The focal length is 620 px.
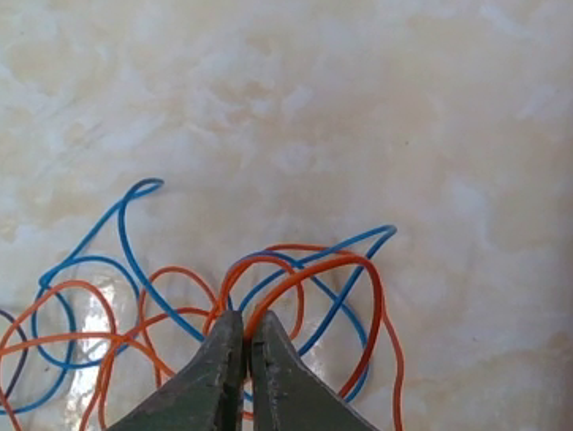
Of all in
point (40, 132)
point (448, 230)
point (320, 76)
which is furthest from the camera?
point (40, 132)

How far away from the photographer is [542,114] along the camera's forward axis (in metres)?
0.215

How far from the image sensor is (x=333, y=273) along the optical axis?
220mm

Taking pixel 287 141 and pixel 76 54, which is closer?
pixel 287 141

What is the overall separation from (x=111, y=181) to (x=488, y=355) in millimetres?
155

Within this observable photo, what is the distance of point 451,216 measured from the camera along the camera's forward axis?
215 mm

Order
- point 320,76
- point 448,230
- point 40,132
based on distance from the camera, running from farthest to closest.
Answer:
point 40,132
point 320,76
point 448,230

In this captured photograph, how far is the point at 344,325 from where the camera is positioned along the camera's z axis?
0.217m

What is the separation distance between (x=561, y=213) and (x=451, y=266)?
1.56 inches

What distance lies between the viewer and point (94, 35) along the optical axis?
0.260 meters

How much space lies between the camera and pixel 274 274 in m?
0.225

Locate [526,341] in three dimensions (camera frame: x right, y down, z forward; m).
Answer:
(0.078, 0.041, 0.203)

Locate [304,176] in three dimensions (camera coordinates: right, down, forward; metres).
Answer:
(0.007, -0.014, 0.229)

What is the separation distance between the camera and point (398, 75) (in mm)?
228

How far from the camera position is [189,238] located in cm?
23.5

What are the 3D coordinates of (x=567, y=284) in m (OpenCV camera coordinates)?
(0.091, 0.023, 0.204)

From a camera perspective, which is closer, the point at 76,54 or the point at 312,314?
the point at 312,314

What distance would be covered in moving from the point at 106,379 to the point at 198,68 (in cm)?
12.6

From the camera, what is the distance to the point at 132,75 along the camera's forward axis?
0.252 m

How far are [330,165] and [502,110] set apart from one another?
62 millimetres

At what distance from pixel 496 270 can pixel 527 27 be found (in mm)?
86

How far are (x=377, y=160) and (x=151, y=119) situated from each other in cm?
9.1
